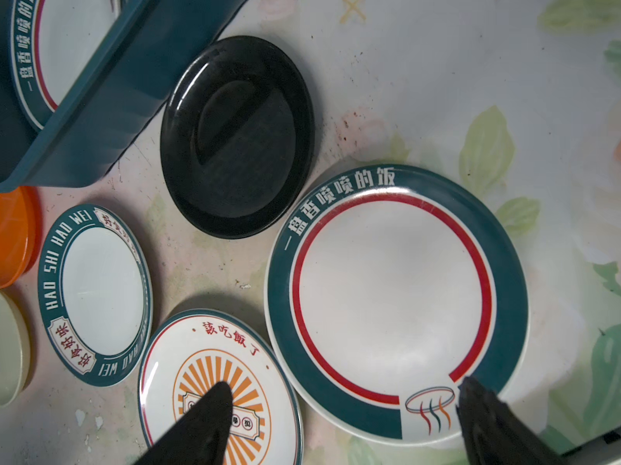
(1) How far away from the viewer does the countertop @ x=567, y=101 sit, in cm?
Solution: Approximately 14.5 cm
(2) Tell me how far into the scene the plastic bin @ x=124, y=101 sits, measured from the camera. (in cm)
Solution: Approximately 25.0 cm
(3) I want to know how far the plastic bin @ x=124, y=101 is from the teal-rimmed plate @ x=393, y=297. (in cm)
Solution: Approximately 27.4 cm
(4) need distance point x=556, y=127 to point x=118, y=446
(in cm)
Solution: Approximately 50.8 cm
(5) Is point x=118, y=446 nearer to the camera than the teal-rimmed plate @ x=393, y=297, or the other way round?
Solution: The teal-rimmed plate @ x=393, y=297
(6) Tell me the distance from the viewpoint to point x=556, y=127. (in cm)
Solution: Approximately 14.7 cm
